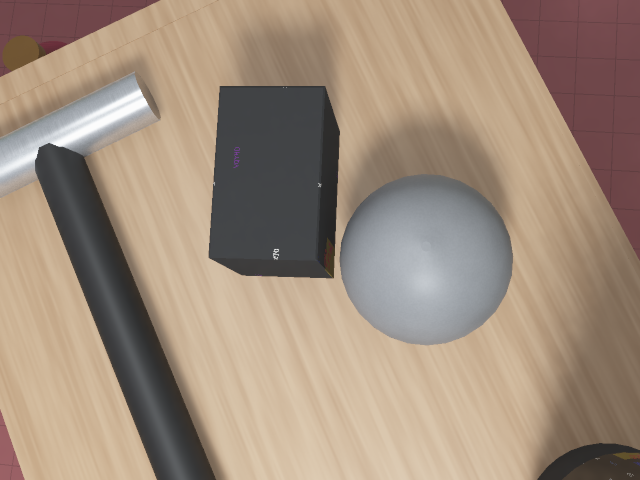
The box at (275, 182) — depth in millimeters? 329 mm
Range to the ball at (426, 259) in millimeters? 308 mm
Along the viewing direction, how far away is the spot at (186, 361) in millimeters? 389 mm
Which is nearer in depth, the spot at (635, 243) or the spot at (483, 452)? The spot at (483, 452)
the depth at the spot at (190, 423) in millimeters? 369 mm
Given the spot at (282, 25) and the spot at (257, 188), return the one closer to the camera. The spot at (257, 188)
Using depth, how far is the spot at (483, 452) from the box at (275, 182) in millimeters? 159 mm
